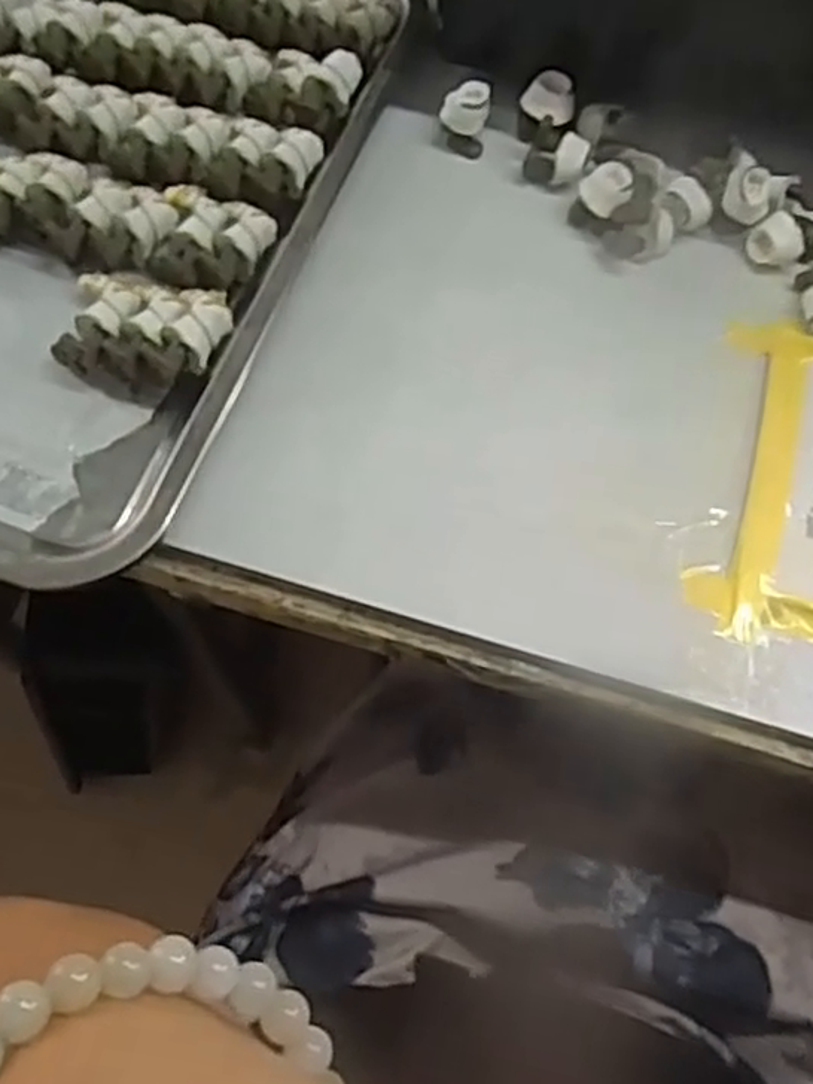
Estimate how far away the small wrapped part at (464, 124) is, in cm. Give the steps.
Opposite edges: (474, 79), (458, 155)
Physical size ≈ 3.5 cm
Size in the image = √((474 − 458)² + (155 − 79)²) = 78 px
Focal length ≈ 990 px
Distance = focal length × physical size / size in the image = 990 × 3.5 / 78 = 44.4 cm
